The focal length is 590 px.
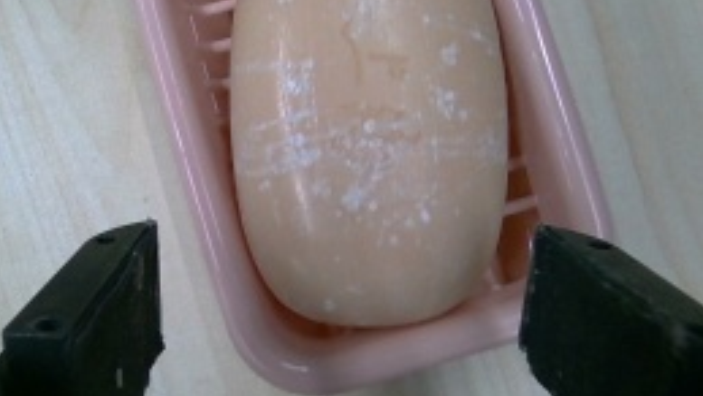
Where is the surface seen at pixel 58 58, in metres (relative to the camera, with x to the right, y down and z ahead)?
(-0.082, -0.039, 0.157)

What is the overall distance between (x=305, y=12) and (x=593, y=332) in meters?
0.078

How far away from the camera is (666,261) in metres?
0.164

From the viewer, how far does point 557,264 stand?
0.303 ft

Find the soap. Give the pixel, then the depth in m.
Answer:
(367, 109), 0.117 m

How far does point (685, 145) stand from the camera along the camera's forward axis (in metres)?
0.167

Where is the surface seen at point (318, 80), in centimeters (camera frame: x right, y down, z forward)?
(-0.7, -2.3, 11.7)

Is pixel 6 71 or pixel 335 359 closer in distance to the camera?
pixel 335 359

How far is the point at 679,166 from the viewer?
0.545 feet

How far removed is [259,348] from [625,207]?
0.105 m

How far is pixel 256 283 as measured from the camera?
0.126m

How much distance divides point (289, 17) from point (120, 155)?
68mm

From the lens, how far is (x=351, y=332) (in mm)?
129

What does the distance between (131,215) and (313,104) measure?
0.069 m

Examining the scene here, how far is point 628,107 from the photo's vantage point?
16.6 cm

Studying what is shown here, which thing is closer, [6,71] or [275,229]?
[275,229]

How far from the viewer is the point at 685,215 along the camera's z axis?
165 millimetres

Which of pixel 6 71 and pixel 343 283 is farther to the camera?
pixel 6 71
